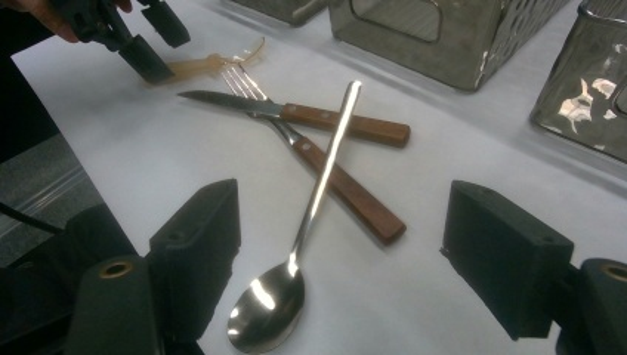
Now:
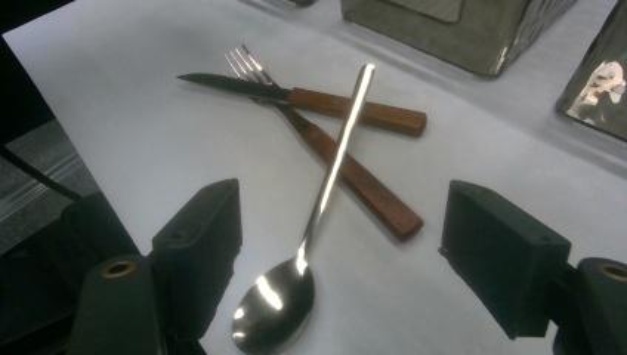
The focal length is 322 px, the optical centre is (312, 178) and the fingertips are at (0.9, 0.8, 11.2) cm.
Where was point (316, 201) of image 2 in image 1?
[307, 208]
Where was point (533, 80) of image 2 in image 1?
[509, 93]
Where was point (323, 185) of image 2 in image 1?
[313, 193]
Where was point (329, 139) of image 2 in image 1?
[318, 151]
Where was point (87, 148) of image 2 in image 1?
[90, 160]
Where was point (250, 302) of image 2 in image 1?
[245, 303]
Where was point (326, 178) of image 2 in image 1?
[316, 186]
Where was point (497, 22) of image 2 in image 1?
[473, 41]
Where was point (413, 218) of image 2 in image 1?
[396, 223]
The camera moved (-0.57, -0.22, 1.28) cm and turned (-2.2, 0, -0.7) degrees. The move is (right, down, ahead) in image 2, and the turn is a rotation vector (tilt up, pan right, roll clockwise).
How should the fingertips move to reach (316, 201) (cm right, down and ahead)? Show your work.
Match in image 1: (307, 208)
Lens distortion: small
With the camera's turn undone = (307, 208) rotated by (2.2, 0, 0.7) degrees = (307, 196)
Shift in x = 307 - 316 = -9 px, too small to triangulate
Depth ≈ 18.5 cm
Right of the camera = (x - centre x) × depth / focal length = (316 - 312) × 18.5 / 322 = 0.2 cm
Down from the camera = (y - centre y) × depth / focal length = (201 - 178) × 18.5 / 322 = 1.3 cm
Offset = (right, down, depth) - fingertips = (0.2, 1.3, 18.5) - (0.9, 0.8, 11.2) = (-0.7, 0.5, 7.3) cm
Between the fingers? no
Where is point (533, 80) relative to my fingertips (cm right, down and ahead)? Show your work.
Match in image 1: (509, 93)
Lens distortion: small
With the camera's turn undone = (509, 93) rotated by (2.2, 0, 0.7) degrees = (512, 82)
Shift in x = 512 - 533 = -21 px
Pixels from centre = 512 - 312 = 200 px
Depth = (focal length × move right - pixels from centre × move ahead) / shift = (322 × (-0.57) - 200 × 1.28) / (-21) = (-183.54 - 256) / (-21) = -439.54 / (-21) = 20.9 cm
Right of the camera ≈ 14.5 cm
Down from the camera ≈ -6.5 cm
Offset = (right, down, depth) - fingertips = (14.5, -6.5, 20.9) - (0.9, 0.8, 11.2) = (13.6, -7.3, 9.7) cm
Between the fingers? no
